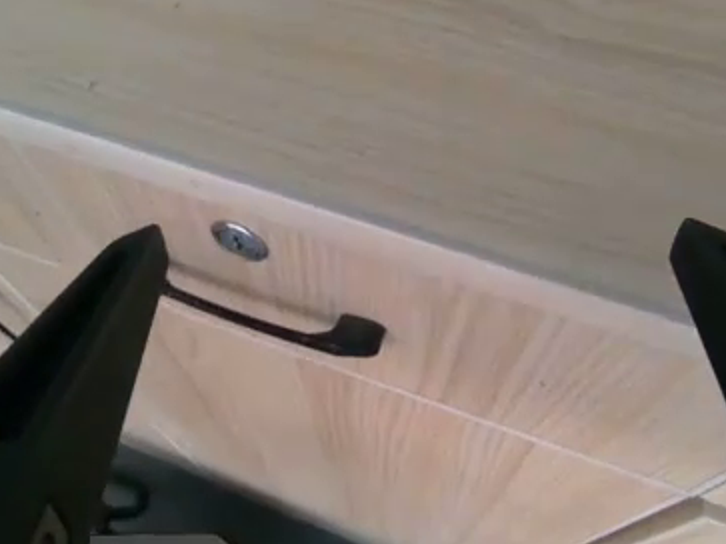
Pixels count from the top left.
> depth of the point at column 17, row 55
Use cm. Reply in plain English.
Along the camera's viewing axis, the point at column 17, row 55 is 26.3 cm out.
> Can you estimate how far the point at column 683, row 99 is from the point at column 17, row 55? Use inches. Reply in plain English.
Taking depth into account, the point at column 17, row 55 and the point at column 683, row 99 are 10.3 in apart.
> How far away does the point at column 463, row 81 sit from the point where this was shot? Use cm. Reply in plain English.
The point at column 463, row 81 has a depth from the camera of 25.4 cm.
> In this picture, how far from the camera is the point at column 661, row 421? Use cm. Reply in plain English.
Measured from the camera, the point at column 661, row 421 is 27.5 cm away.
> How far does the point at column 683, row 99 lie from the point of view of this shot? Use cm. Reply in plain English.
The z-distance from the camera to the point at column 683, row 99 is 25.0 cm.
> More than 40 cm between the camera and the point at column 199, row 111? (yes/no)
no
